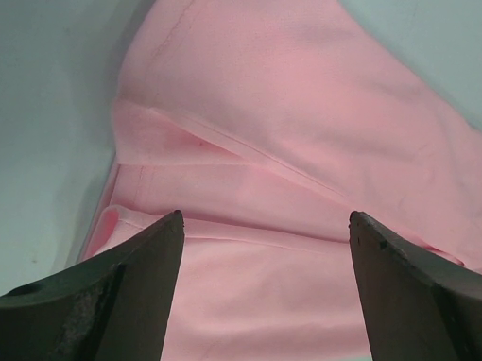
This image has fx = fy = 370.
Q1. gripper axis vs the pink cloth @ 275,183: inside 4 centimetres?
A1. No.

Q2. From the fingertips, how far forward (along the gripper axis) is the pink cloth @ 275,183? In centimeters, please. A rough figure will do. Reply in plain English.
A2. Along the tool axis, the pink cloth @ 275,183 sits beyond the tool tip by 7 centimetres.

